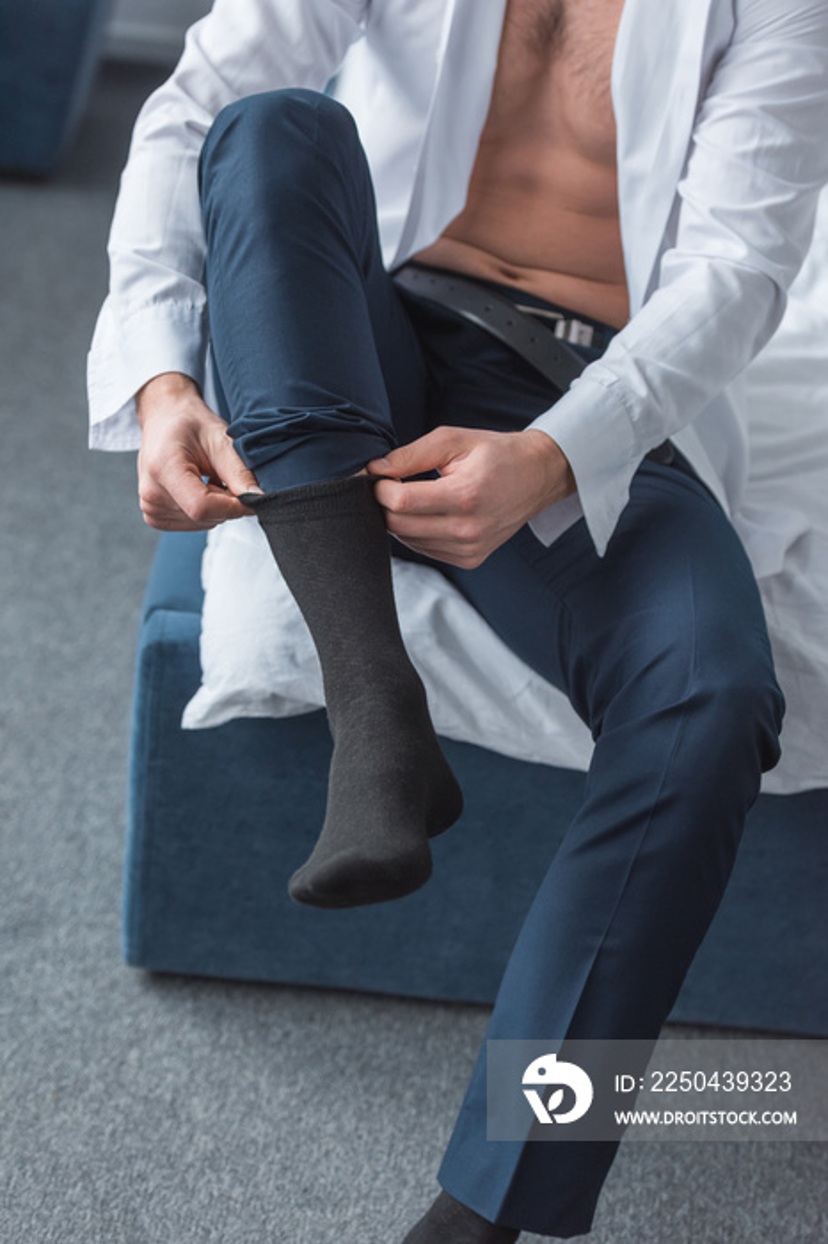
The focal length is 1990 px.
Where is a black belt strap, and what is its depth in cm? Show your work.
Pixel: (507, 329)
Endpoints: (404, 265), (670, 443)
Size in the image = √((670 - 404)² + (443 - 265)²) = 320 px
True size ≈ 26.0 cm
Depth = focal length · true size / size in the image = 1990 · 26.0 / 320 = 161.7 cm
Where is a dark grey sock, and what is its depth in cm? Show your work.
Pixel: (361, 697)
Endpoints: (326, 484), (393, 896)
Size in the image = √((393 - 326)² + (896 - 484)²) = 417 px
True size ≈ 27.7 cm
Depth = focal length · true size / size in the image = 1990 · 27.7 / 417 = 132.2 cm
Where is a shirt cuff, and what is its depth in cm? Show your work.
Pixel: (590, 457)
Endpoints: (596, 551), (597, 365)
Size in the image = √((597 - 596)² + (551 - 365)²) = 186 px
True size ≈ 13.6 cm
Depth = focal length · true size / size in the image = 1990 · 13.6 / 186 = 145.5 cm
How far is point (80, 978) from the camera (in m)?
1.692
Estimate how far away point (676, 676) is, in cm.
137.9
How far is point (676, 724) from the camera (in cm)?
136.2
